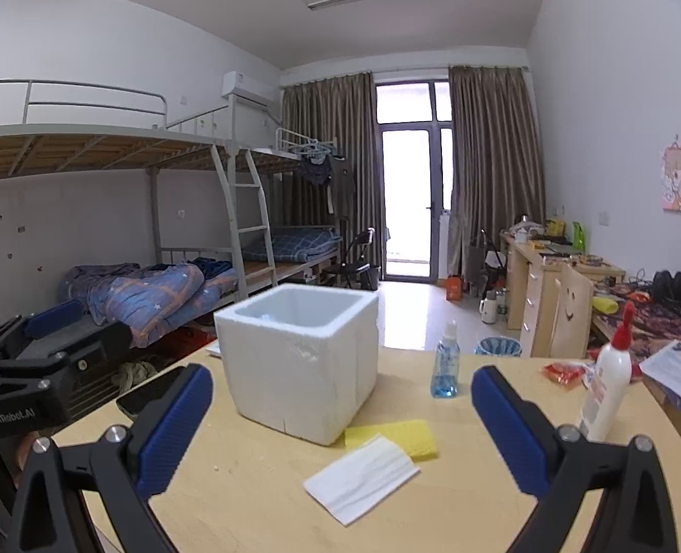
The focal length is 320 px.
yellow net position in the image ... not in view
more distant: the spot at (421, 31) or the blue spray bottle ... the spot at (421, 31)
depth reading for the yellow sponge cloth ... 356 millimetres
can see the white foam box ... yes
white folded tissue in frame ... yes
